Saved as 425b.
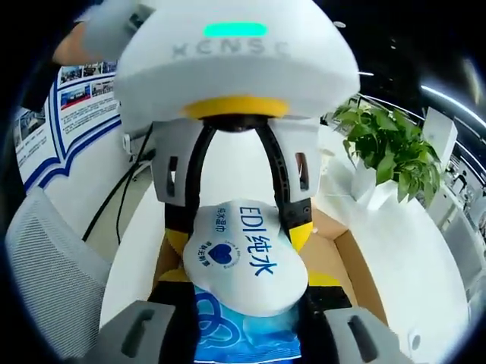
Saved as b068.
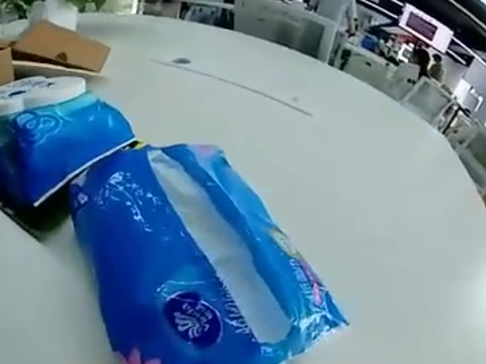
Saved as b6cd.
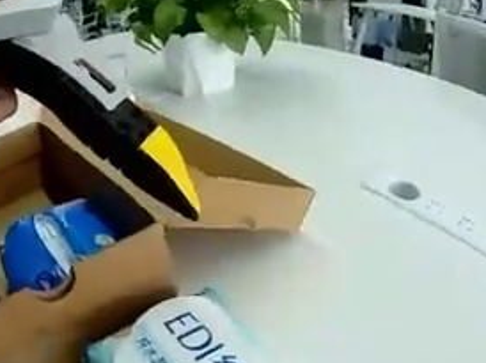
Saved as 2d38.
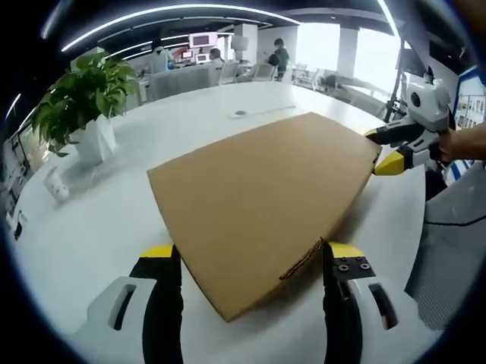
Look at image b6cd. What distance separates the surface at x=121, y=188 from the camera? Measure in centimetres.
26.4 cm
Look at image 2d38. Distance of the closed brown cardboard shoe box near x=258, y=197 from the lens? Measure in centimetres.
12.5 cm
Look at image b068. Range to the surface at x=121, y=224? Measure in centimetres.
9.9 cm
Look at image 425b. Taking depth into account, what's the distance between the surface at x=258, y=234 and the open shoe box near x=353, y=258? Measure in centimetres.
23.5 cm
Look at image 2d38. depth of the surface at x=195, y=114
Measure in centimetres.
52.3 cm
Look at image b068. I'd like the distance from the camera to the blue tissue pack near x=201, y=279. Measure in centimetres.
8.5 cm
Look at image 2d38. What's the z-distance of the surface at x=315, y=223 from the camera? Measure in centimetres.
10.8 cm
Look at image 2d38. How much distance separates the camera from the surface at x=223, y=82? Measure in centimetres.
238.5 cm
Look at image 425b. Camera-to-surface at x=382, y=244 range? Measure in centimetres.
29.5 cm
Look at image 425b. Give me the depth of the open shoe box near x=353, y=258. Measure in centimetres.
22.7 cm
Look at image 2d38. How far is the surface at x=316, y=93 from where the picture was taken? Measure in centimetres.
87.3 cm
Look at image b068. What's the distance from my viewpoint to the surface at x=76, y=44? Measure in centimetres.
26.8 cm
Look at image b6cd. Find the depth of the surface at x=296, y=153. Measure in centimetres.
50.0 cm
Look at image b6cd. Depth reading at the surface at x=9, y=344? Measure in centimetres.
17.3 cm
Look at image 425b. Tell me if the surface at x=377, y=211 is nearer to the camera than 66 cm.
Yes
